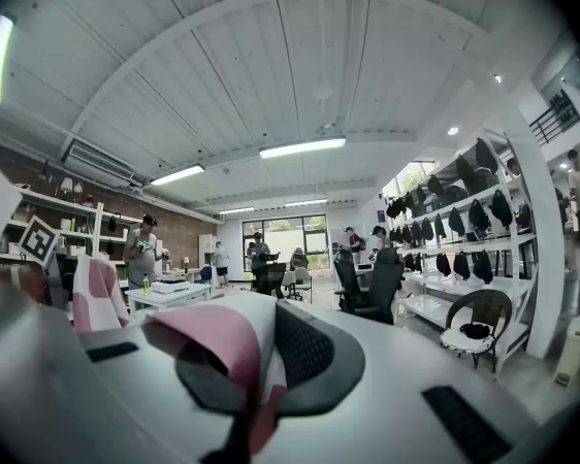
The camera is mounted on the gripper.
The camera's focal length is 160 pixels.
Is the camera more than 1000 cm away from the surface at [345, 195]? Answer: nope
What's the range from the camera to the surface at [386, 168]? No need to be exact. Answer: 323 cm
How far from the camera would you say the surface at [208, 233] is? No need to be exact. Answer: 539 cm
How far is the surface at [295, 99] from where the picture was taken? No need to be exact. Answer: 150 cm
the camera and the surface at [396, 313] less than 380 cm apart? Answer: yep
